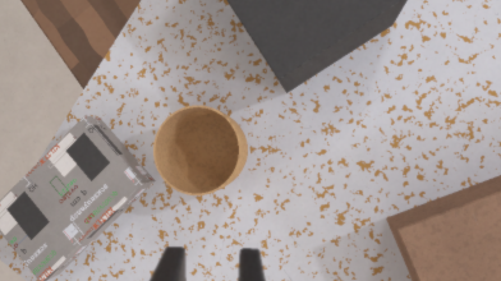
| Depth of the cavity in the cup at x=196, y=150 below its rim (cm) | 3.6 |
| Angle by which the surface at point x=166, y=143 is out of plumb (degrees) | 2 |
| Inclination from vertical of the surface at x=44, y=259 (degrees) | 90 |
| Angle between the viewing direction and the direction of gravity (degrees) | 8 |
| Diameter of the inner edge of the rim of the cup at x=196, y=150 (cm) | 5.1 |
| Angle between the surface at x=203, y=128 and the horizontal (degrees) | 0 |
